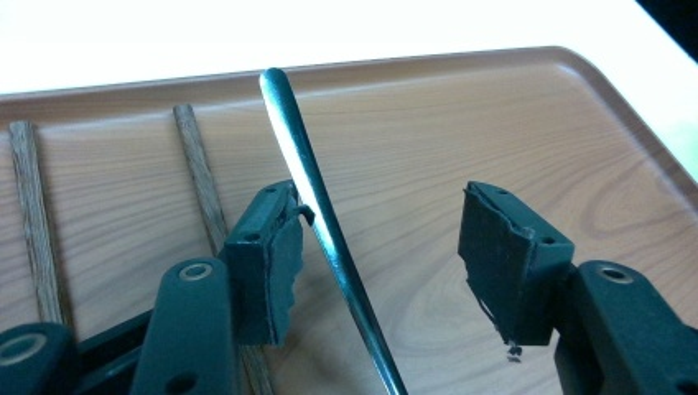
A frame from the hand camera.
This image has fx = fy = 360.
- depth at the spoon @ (330, 229): 87 millimeters
- measured depth of the wooden tray @ (494, 130): 209 millimeters
- distance the spoon @ (330, 229) to the wooden tray @ (494, 130): 159 millimeters
- farthest of the point at (181, 88) and the point at (651, 134): the point at (651, 134)
- the point at (577, 104) to the point at (107, 354) dist: 297 millimeters
- the point at (674, 163) depth value: 244 millimeters
- measured depth of the point at (577, 104): 254 millimeters
- straight-line distance the point at (155, 109) to the point at (651, 134): 311 millimeters
